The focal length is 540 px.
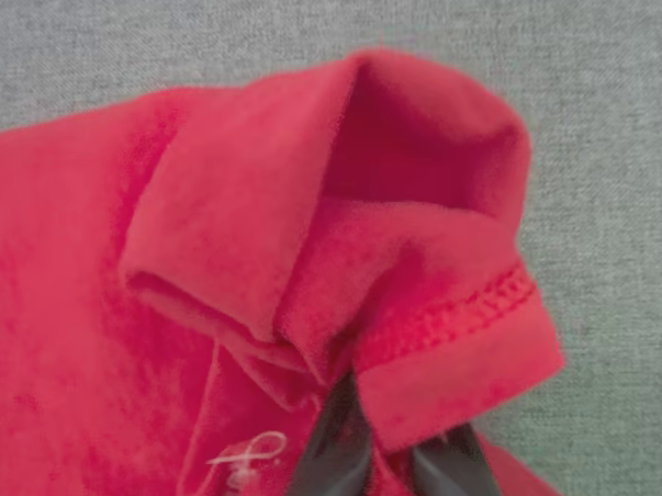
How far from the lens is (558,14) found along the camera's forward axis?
0.134m

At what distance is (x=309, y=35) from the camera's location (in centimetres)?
14.3

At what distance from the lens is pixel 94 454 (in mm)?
113

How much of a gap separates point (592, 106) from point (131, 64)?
11.9 centimetres

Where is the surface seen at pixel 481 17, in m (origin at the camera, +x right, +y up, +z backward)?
(0.038, 0.059, -0.137)

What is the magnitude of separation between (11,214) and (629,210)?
0.143 meters

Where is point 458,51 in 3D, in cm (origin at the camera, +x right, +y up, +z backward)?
(3.2, 4.9, -13.6)

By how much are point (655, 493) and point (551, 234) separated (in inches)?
2.47

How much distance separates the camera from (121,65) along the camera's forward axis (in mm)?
150

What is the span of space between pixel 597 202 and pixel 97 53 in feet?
0.442

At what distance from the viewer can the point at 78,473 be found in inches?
4.43

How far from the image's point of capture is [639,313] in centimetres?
11.8

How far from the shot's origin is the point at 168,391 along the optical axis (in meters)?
0.113

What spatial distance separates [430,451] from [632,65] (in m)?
0.110

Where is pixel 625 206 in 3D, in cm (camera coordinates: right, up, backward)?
(7.0, 1.0, -12.3)

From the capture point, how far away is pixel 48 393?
0.116 metres

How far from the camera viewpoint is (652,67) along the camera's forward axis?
128 millimetres

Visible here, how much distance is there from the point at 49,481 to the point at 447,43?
0.135m
